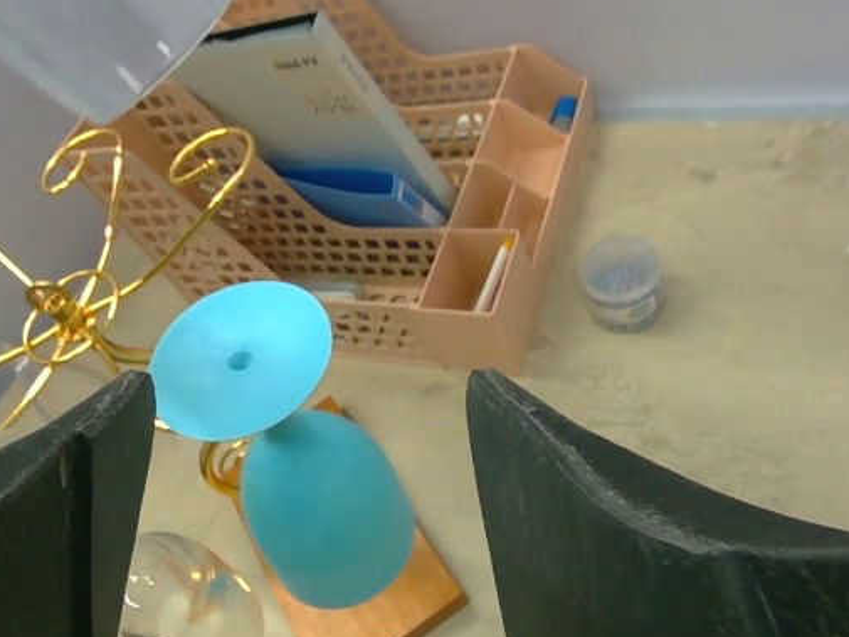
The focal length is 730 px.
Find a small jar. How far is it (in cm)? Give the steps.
Pixel: (619, 279)
Opposite edges: (618, 235), (623, 331)
Apparent size = sqrt((623 - 618)**2 + (331 - 235)**2) = 96 px
Actual size ~ 7.6 cm
Depth = focal length * actual size / apparent size = 730 * 7.6 / 96 = 57.8 cm
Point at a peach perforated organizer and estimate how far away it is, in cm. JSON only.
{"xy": [400, 239], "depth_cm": 64.6}
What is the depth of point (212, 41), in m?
0.526
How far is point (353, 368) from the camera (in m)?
0.682
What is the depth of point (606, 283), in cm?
56.6
